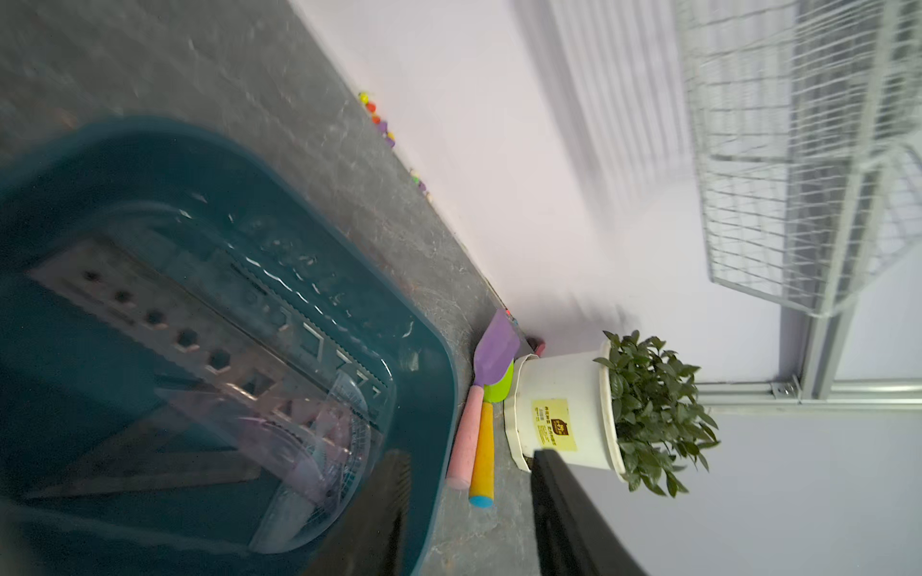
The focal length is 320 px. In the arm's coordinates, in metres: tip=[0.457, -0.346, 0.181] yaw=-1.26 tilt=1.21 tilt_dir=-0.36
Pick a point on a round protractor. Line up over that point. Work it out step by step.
Round protractor: pixel (324, 450)
Where the gripper would land: (209, 442)
Offset right in the picture ≈ 0.070 m
Offset up in the picture ≈ -0.009 m
Picture right, in the arm's axes = (cos(yaw), sin(yaw)) = (cos(-1.26), sin(-1.26)) = (0.306, -0.952)
Picture up, in the arm's axes = (-sin(yaw), cos(yaw)) = (0.952, 0.306)
Move = offset right × picture right + offset up × picture up = 0.070 × (0.306, -0.952) + (-0.009) × (0.952, 0.306) = (0.013, -0.069) m
Target = tip + move = (0.457, -0.346) + (0.013, -0.069) = (0.470, -0.415) m
Distance to move = √(0.013² + (-0.069)²) = 0.070 m
Lined up before moving (within 0.02 m)? 0.070 ≥ 0.02, so no
